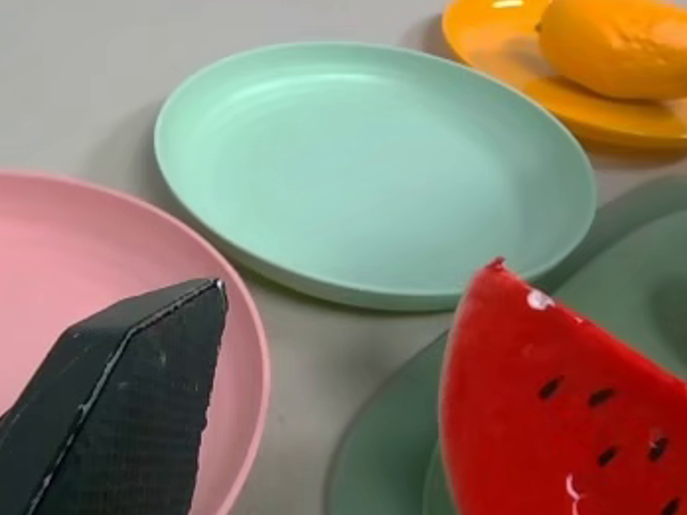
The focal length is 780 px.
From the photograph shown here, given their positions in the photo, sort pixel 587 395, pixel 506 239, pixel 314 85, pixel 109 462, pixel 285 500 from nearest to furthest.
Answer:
pixel 109 462 < pixel 587 395 < pixel 285 500 < pixel 506 239 < pixel 314 85

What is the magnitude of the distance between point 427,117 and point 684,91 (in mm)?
153

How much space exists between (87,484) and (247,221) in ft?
0.796

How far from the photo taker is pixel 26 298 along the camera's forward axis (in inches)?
10.56

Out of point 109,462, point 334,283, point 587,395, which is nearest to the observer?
point 109,462

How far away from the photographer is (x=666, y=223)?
34.5 cm

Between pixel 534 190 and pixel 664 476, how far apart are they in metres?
0.192

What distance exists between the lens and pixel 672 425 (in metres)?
0.170

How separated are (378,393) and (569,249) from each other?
10.0 centimetres

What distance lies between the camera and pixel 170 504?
0.280 feet

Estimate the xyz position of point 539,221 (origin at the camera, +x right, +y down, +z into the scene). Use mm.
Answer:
(84, -15, 325)

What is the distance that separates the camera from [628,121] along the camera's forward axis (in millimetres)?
408

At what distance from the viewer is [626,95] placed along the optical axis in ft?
1.390

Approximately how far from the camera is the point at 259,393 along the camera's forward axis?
0.219 metres

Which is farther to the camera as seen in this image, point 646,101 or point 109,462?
point 646,101

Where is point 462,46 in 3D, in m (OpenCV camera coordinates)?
(0.071, -0.124, 0.450)

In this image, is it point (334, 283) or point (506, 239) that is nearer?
point (334, 283)

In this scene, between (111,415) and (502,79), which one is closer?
(111,415)

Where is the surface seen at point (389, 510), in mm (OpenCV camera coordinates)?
(14, 72, 222)

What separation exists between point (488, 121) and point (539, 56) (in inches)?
4.16

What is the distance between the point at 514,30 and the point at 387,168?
7.51 inches

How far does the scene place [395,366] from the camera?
0.264m

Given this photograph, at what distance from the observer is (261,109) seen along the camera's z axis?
1.229 feet
